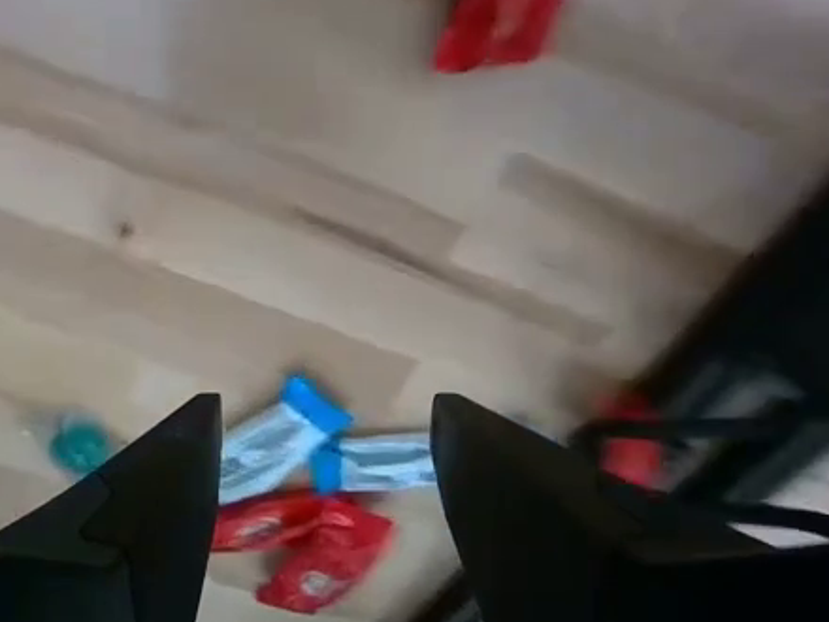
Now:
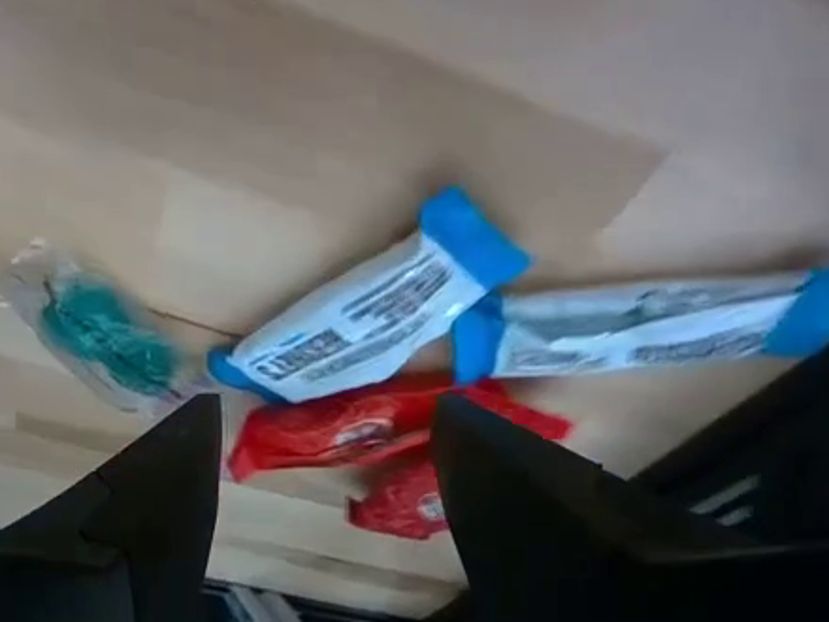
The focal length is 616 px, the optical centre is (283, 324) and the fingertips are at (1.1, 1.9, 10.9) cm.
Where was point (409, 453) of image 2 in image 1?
[293, 542]
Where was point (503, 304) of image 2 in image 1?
[339, 444]
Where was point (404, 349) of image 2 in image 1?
[279, 471]
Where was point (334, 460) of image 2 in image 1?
[241, 547]
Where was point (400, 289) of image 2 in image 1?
[274, 433]
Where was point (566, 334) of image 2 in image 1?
[377, 463]
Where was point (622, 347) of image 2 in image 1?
[412, 472]
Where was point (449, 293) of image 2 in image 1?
[304, 436]
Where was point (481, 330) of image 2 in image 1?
[328, 460]
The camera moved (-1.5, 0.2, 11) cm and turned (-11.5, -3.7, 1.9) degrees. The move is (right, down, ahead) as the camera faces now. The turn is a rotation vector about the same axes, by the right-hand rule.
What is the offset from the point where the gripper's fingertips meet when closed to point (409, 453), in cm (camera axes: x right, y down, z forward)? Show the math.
Match in image 1: (293, 542)
Lens distortion: small
Without the rotation = (293, 542) rotated by (11.5, 3.7, -1.9) degrees = (336, 410)
Shift in x = 336 − 409 = -73 px
Pixels from centre = 336 − 283 = 53 px
Depth = (focal length × move right − pixels from centre × move ahead) / shift = (616 × (-1.5) − 53 × 11) / (-73) = (-924 − 583) / (-73) = -1507 / (-73) = 20.6 cm
Right of the camera = (x − centre x) × depth / focal length = (409 − 283) × 20.6 / 616 = 4.2 cm
Down from the camera = (y − centre y) × depth / focal length = (453 − 324) × 20.6 / 616 = 4.3 cm
From the fingertips = (right, down, depth) − fingertips = (4.2, 4.3, 20.6) − (1.1, 1.9, 10.9) = (3.1, 2.4, 9.7) cm
Would the fingertips close on that exact spot? no
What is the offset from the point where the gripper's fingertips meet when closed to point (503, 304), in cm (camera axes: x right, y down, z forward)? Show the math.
Match in image 1: (339, 444)
Lens distortion: small
Without the rotation = (339, 444) rotated by (11.5, 3.7, -1.9) degrees = (380, 317)
Shift in x = 380 − 503 = -123 px
Pixels from centre = 380 − 283 = 97 px
Depth = (focal length × move right − pixels from centre × move ahead) / shift = (616 × (-1.5) − 97 × 11) / (-123) = (-924 − 1067) / (-123) = -1991 / (-123) = 16.2 cm
Right of the camera = (x − centre x) × depth / focal length = (503 − 283) × 16.2 / 616 = 5.8 cm
Down from the camera = (y − centre y) × depth / focal length = (304 − 324) × 16.2 / 616 = -0.5 cm
From the fingertips = (right, down, depth) − fingertips = (5.8, -0.5, 16.2) − (1.1, 1.9, 10.9) = (4.7, -2.4, 5.3) cm
Would the fingertips close on that exact spot? no
